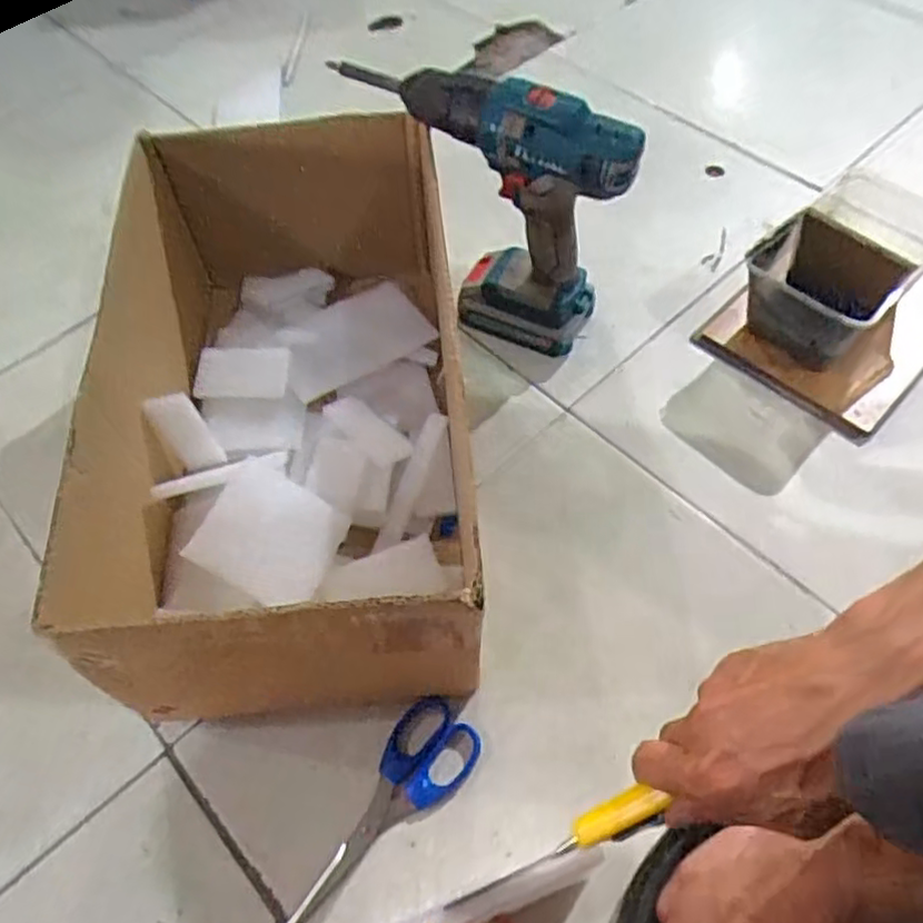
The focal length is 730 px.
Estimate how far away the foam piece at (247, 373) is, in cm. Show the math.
Opposite edges: (196, 373), (289, 373)
Physical size ≈ 7.5 cm
Size in the image = 289 - 196 = 93 px
Distance = focal length * physical size / size in the image = 730 * 7.5 / 93 = 58.9 cm
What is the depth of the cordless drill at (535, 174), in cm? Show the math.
Opposite edges: (328, 65), (639, 165)
Physical size ≈ 27.5 cm
Size in the image = sqrt((639 - 328)^2 + (165 - 65)^2) = 327 px
Distance = focal length * physical size / size in the image = 730 * 27.5 / 327 = 61.4 cm
